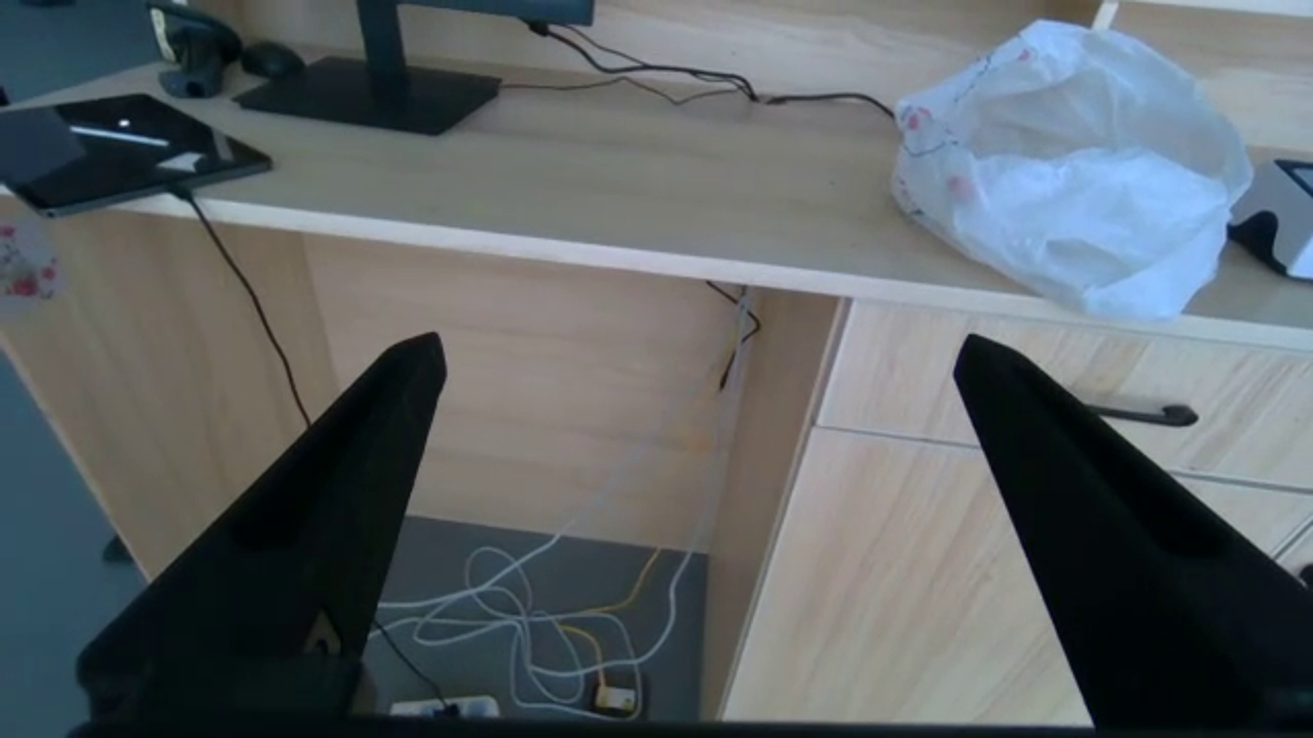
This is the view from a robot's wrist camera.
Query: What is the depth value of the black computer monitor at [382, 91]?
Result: 28.6in
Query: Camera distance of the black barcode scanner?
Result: 29.0in
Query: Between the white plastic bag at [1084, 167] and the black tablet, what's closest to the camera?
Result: The white plastic bag
